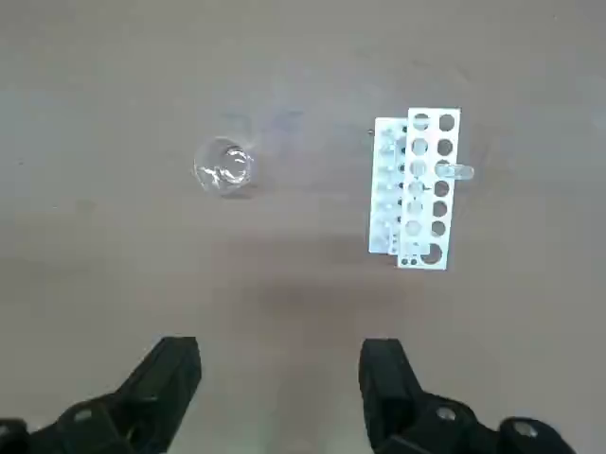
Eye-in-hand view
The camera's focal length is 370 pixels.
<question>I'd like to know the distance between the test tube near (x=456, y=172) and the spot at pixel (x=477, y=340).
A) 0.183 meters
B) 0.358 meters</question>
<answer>B</answer>
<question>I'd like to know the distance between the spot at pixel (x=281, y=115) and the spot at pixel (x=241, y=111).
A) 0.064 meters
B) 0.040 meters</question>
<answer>A</answer>
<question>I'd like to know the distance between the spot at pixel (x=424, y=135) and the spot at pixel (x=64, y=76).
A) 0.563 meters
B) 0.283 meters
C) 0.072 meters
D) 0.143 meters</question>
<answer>A</answer>
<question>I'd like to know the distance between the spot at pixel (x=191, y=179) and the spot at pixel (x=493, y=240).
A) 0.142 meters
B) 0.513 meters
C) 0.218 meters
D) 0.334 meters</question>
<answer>B</answer>
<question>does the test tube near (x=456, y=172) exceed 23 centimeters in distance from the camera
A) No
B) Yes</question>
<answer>B</answer>
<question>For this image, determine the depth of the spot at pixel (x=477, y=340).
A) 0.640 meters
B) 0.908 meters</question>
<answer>A</answer>
